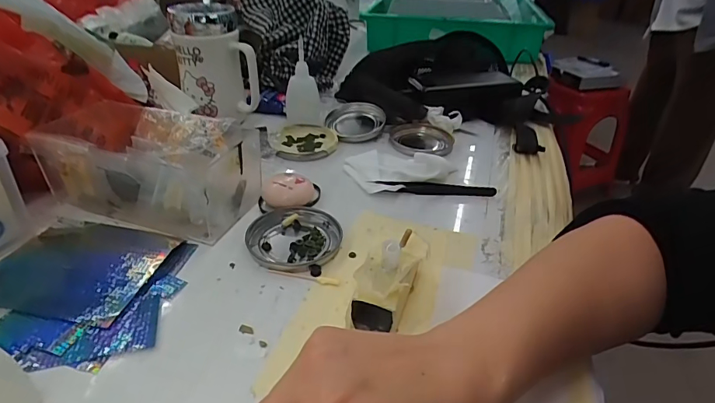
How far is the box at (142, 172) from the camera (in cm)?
40.4
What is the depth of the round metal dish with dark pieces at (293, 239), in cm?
37.2
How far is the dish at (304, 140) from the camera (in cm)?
52.9
